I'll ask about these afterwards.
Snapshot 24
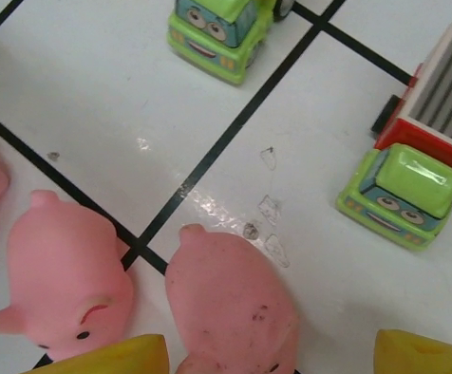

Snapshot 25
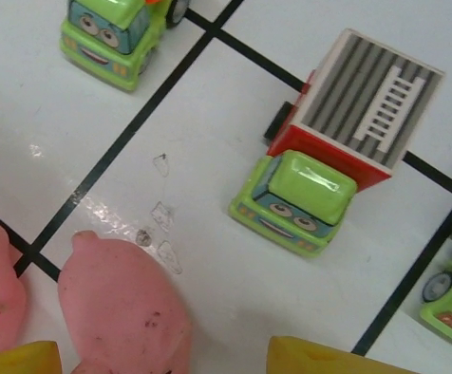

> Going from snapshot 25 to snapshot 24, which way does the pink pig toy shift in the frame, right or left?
right
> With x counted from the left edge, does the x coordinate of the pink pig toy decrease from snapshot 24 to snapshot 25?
yes
